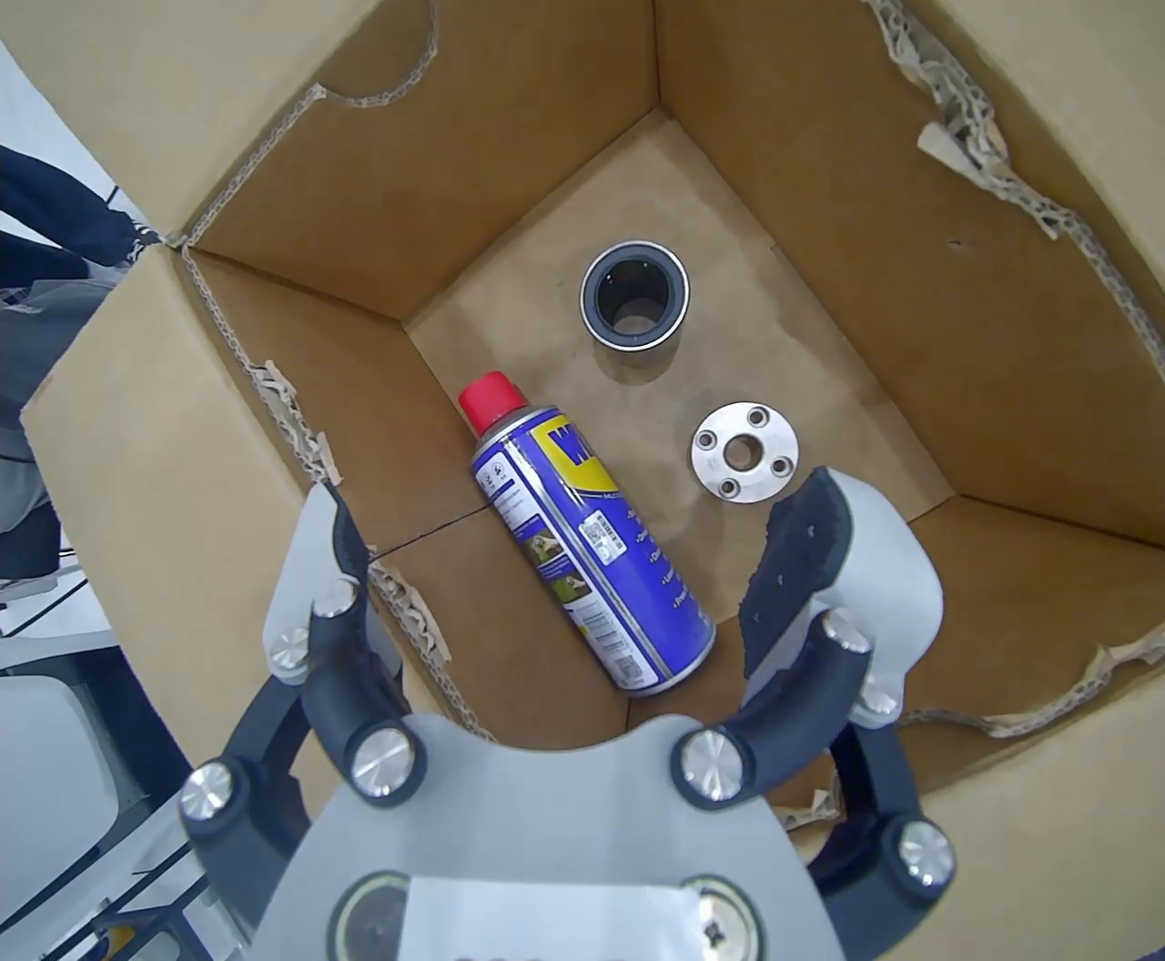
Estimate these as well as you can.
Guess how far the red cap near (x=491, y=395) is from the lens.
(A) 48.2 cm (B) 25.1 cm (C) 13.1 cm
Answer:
B
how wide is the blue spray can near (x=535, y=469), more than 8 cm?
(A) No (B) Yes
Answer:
A
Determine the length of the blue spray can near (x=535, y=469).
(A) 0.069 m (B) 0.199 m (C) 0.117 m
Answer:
B
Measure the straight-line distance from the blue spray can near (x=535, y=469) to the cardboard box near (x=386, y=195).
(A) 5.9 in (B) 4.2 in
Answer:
A
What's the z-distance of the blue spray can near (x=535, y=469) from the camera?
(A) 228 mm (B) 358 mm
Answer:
A
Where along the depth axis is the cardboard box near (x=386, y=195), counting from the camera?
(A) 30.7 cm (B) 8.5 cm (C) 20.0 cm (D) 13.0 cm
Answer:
C
